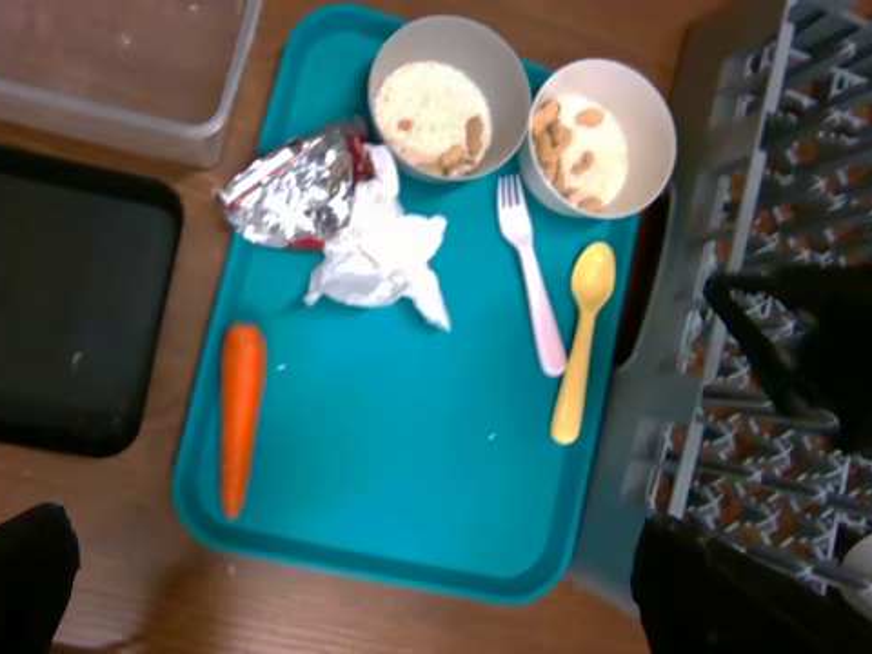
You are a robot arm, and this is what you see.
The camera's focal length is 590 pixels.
If the foil wrapper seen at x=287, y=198 slid sideways at a constant speed, which way, right or left, would get it out of the photo later?
[A] left
[B] right
Answer: B
Is nudging the foil wrapper to the right in the camera frame the way to close the gap between it and the gripper?
[A] yes
[B] no
Answer: A
